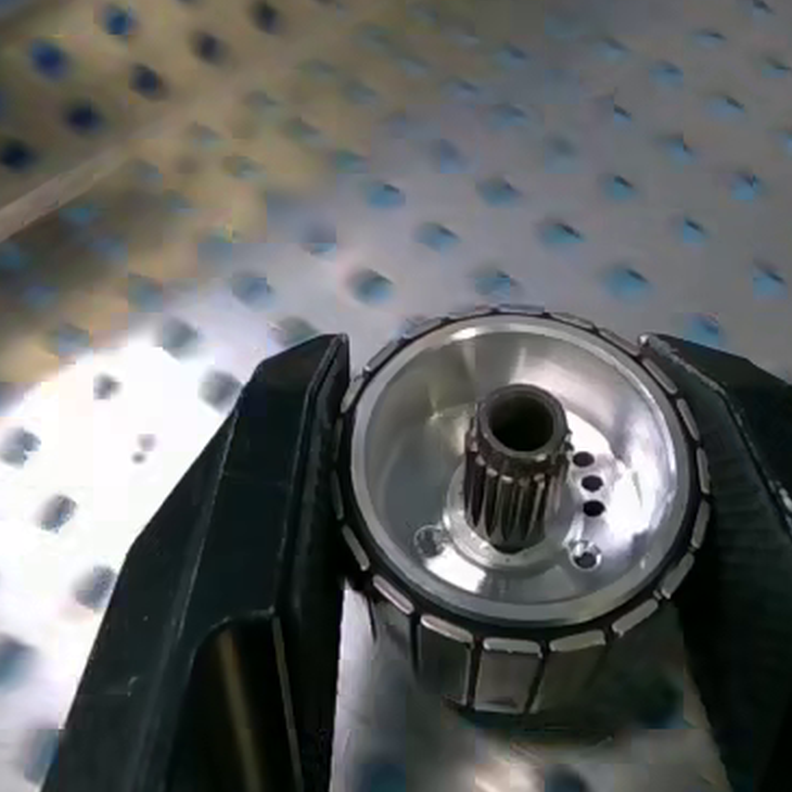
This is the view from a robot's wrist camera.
Before I do anything, I need to know how wide the metal roller at pixel (521, 495) is.
[A] 0.03 m
[B] 0.02 m
-> A
